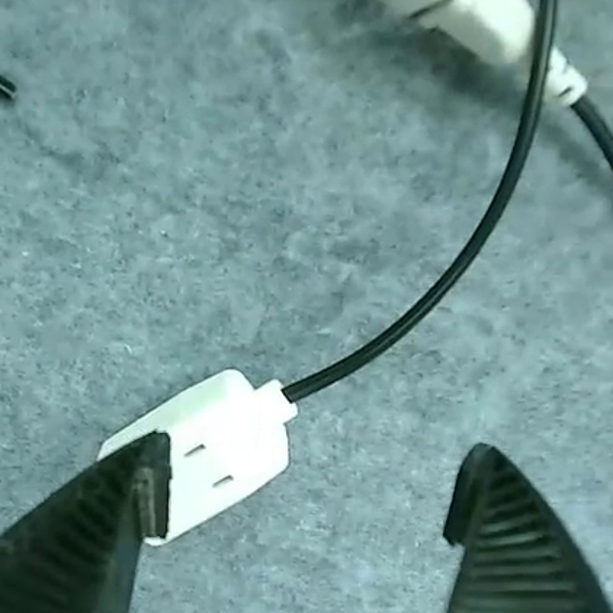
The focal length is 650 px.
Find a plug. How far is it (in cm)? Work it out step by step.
Location: (224, 424)
Edges: (176, 395), (238, 502)
Size in pixels = sqrt((238 - 176)^2 + (502 - 395)^2) = 124 px
Physical size: about 3.3 cm
Depth = focal length * physical size / size in pixels = 650 * 3.3 / 124 = 17.3 cm
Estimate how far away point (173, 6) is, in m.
0.157
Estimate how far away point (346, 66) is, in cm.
15.9
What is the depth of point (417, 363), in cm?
18.3
